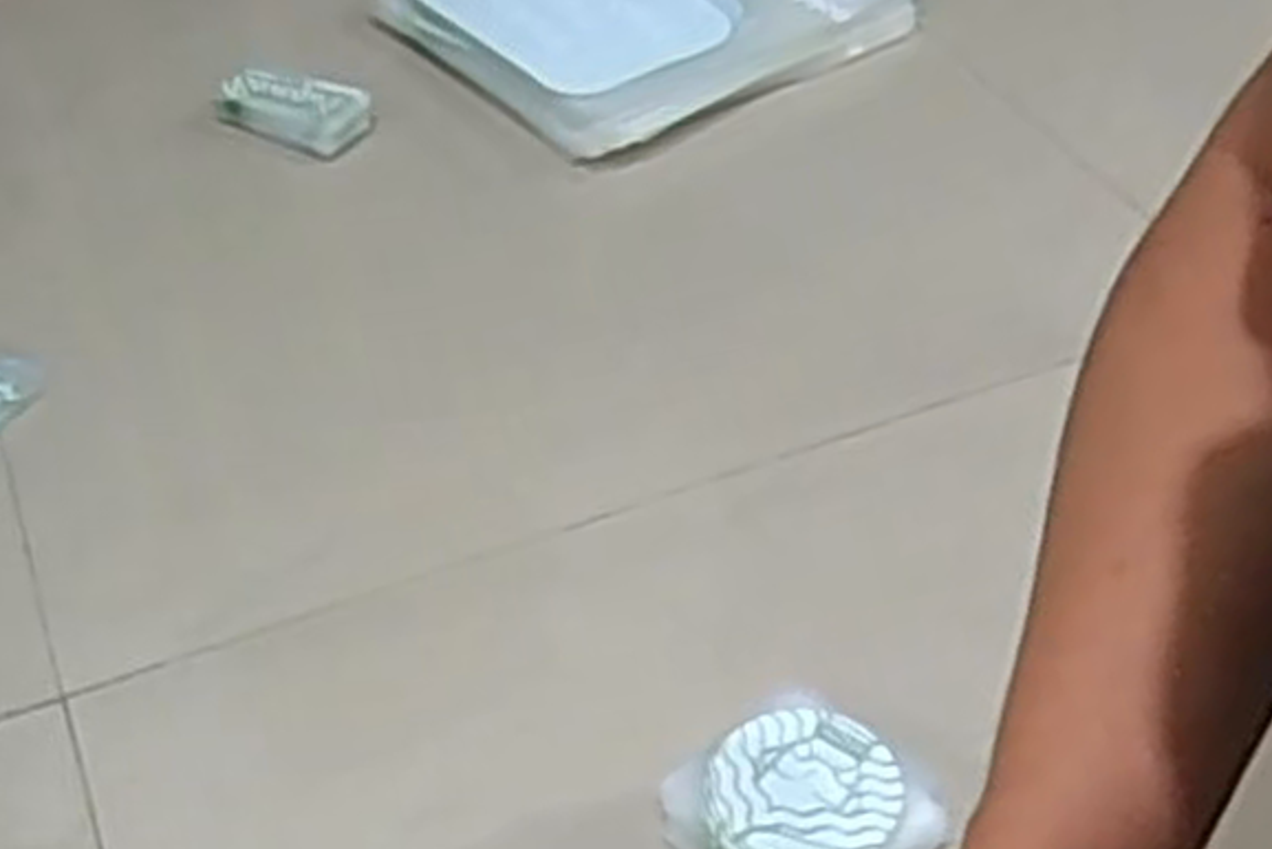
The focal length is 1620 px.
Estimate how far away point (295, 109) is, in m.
0.97
